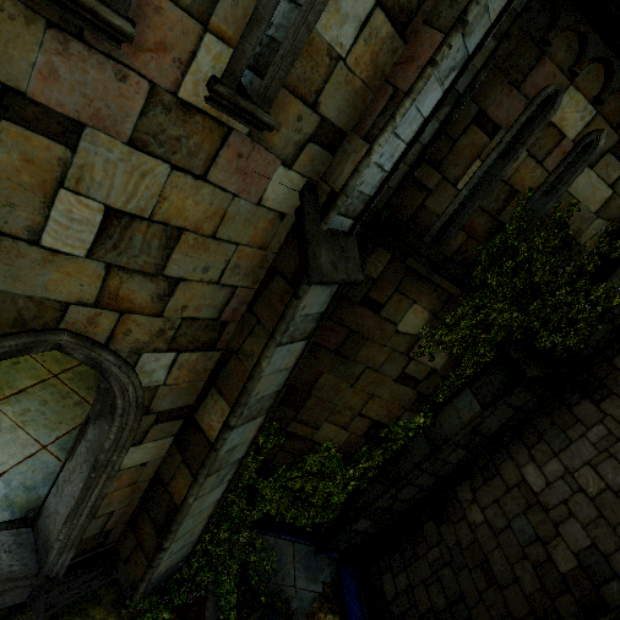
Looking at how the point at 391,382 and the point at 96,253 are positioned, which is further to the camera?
the point at 391,382

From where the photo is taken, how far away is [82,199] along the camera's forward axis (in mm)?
2758

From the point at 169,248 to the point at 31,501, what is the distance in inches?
200

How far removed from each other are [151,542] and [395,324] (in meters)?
4.53

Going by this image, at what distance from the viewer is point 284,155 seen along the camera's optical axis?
10.9ft

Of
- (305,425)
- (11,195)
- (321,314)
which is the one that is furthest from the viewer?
(305,425)

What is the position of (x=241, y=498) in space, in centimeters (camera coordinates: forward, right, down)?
(713, -119, 335)

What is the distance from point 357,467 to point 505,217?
493 centimetres

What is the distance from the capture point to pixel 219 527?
6.76m

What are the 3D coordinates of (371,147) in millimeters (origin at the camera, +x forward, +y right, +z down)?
(3448, 558, -1451)

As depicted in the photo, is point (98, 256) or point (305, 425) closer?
point (98, 256)

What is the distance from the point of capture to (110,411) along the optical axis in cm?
426

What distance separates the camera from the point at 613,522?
473cm

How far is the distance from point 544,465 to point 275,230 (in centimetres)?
527

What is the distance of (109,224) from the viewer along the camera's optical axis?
2924 mm

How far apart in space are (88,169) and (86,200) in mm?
216

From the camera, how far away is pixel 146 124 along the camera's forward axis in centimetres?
265

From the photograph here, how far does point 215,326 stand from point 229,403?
92 cm

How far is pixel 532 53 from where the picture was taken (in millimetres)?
4579

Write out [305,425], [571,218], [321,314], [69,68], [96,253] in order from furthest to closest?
[305,425]
[571,218]
[321,314]
[96,253]
[69,68]

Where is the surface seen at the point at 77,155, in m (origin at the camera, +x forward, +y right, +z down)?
(2.60, -1.50, -1.01)

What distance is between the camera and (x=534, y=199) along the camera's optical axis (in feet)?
18.0

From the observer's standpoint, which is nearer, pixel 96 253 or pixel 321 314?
pixel 96 253
